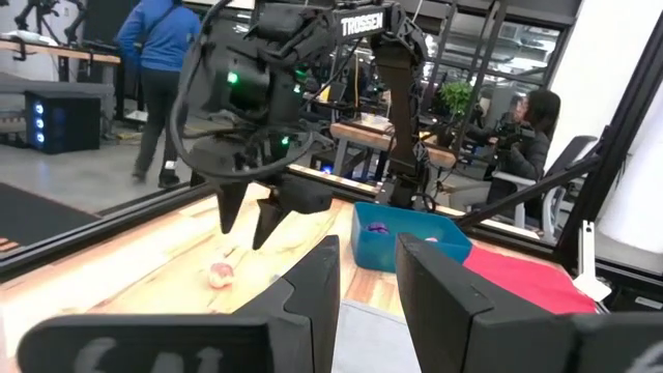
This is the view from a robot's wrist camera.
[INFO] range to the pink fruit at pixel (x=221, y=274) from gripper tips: 35 centimeters
